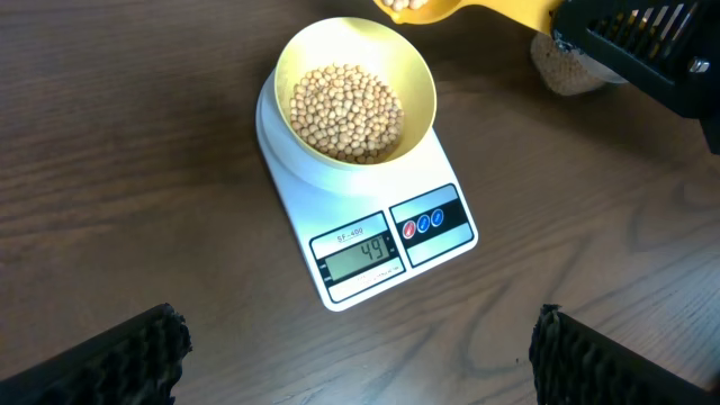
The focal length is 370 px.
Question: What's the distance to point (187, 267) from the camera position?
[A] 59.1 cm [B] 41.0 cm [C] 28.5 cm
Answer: [C] 28.5 cm

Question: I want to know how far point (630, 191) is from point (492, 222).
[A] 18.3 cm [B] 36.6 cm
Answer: [A] 18.3 cm

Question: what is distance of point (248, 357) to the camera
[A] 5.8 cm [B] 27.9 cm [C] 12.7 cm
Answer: [B] 27.9 cm

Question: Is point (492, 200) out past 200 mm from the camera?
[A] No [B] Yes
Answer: [B] Yes

